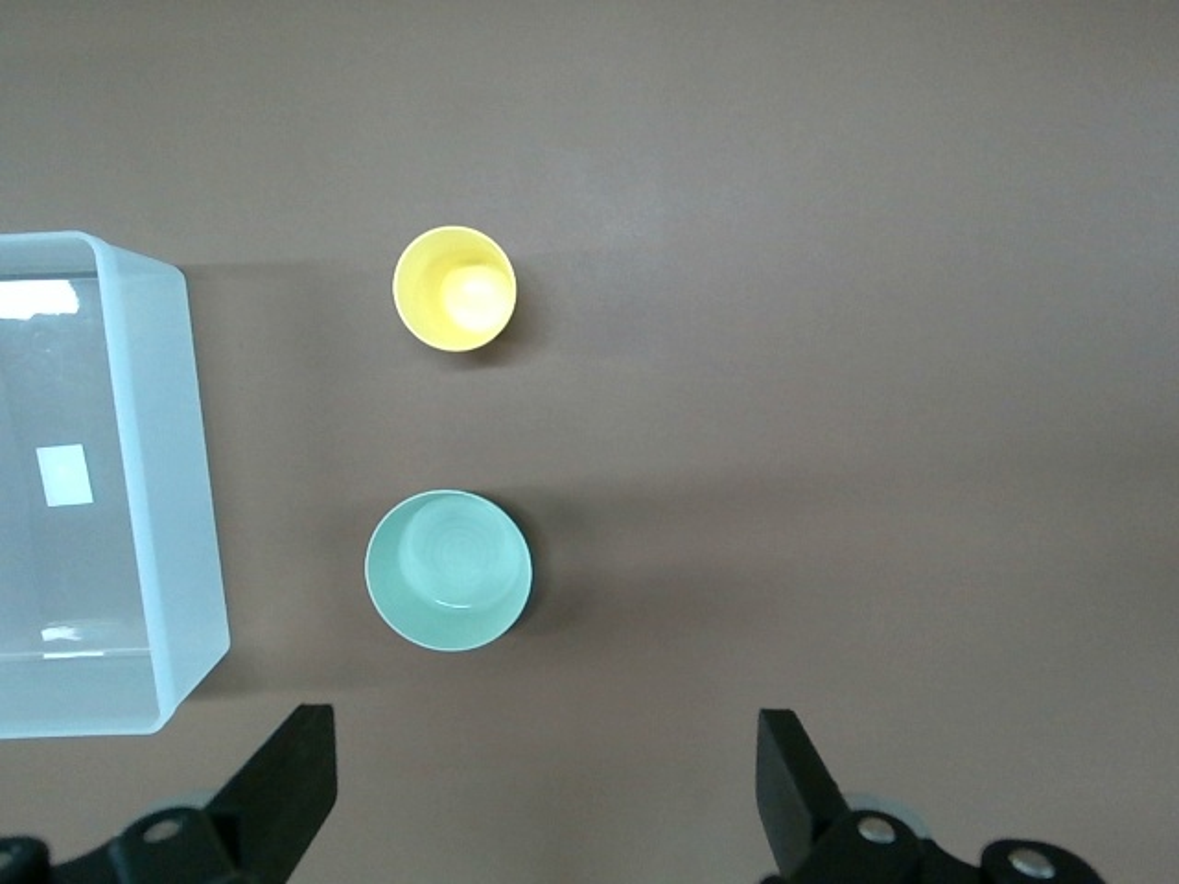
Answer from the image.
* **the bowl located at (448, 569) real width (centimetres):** 12
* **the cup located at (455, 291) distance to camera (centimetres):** 53
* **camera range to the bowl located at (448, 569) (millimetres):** 561
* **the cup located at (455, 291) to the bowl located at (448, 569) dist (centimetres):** 21
